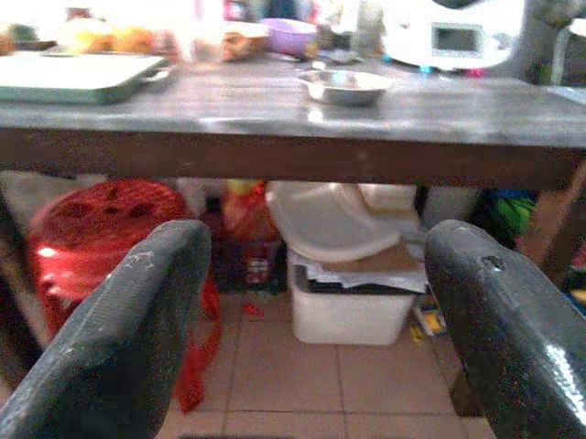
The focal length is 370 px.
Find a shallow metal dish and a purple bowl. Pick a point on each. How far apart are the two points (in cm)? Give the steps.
Shallow metal dish: pixel (359, 91), depth ~ 50.6 cm
Purple bowl: pixel (289, 36), depth ~ 85.5 cm
Difference in the image plane ~ 26.8 cm
Depth difference = 85.5 - 50.6 = 34.9 cm
Total distance = sqrt(difference in the image plane**2 + depth difference**2) = sqrt(26.8**2 + 34.9**2) = 44.0 cm
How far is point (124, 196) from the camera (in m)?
0.801
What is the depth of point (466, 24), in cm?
80.2
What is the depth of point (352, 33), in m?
0.938
